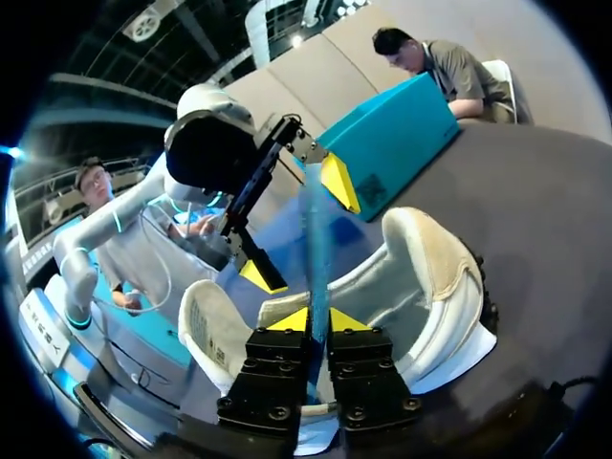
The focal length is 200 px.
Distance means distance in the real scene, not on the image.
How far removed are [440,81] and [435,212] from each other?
944 millimetres

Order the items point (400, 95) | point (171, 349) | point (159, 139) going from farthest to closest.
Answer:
1. point (159, 139)
2. point (171, 349)
3. point (400, 95)

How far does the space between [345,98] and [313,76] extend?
45.2 cm

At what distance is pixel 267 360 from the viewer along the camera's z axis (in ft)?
0.234

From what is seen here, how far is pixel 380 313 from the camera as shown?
0.504 ft

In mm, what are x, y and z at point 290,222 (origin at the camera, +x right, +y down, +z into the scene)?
(-97, -42, 658)

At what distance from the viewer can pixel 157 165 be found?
1346 millimetres

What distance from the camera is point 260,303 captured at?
1.310 feet

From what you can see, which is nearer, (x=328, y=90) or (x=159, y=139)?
(x=328, y=90)

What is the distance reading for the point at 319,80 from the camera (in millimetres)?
1721

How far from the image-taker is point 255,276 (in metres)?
0.157

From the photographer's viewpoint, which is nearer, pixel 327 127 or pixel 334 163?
pixel 334 163

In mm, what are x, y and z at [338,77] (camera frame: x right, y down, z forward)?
(203, -1745, 1731)

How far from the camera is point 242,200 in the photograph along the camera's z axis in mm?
186

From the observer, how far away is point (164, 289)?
65.9 centimetres

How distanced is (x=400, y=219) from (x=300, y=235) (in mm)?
430

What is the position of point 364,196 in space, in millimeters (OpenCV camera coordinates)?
(72, -62, 313)

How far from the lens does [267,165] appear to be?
0.174 m

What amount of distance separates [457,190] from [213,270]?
1.060 meters

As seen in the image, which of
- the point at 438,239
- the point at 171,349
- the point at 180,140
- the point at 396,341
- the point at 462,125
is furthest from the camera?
the point at 171,349

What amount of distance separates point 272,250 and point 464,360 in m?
0.562

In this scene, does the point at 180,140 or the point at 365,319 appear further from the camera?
the point at 365,319

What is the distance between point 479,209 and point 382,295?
164 millimetres
